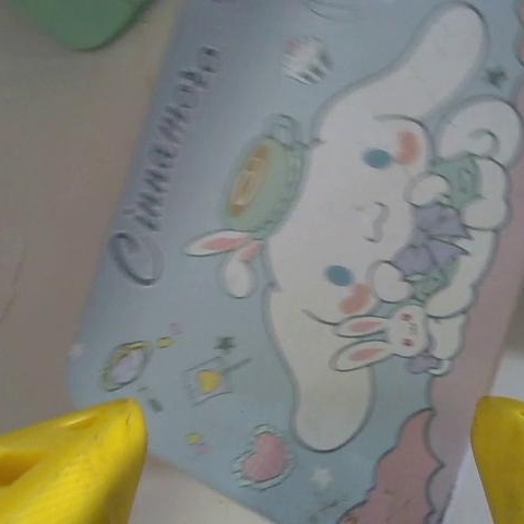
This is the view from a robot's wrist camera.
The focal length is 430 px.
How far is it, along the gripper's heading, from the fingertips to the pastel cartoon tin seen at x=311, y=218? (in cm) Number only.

7.2

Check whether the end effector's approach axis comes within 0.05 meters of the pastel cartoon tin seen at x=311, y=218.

Yep.

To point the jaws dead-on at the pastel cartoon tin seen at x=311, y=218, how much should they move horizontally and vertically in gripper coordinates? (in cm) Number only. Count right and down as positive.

[0.2, -2.0]

